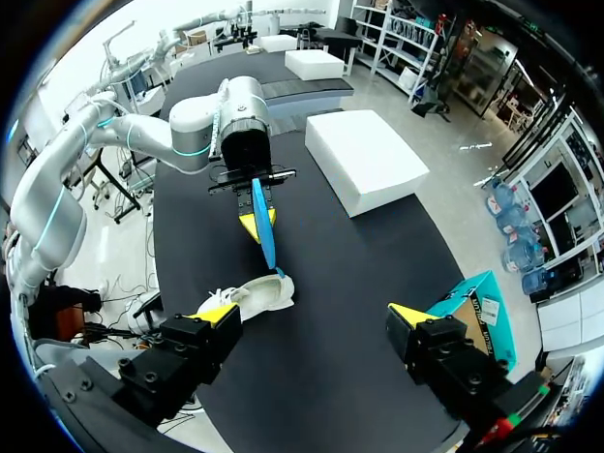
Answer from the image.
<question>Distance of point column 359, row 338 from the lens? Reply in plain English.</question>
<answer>Seen from the camera, point column 359, row 338 lies at a depth of 48.7 centimetres.</answer>
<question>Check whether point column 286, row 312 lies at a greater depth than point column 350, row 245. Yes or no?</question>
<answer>No.</answer>
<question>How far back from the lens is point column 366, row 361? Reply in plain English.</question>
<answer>The range from the camera to point column 366, row 361 is 45.6 centimetres.</answer>
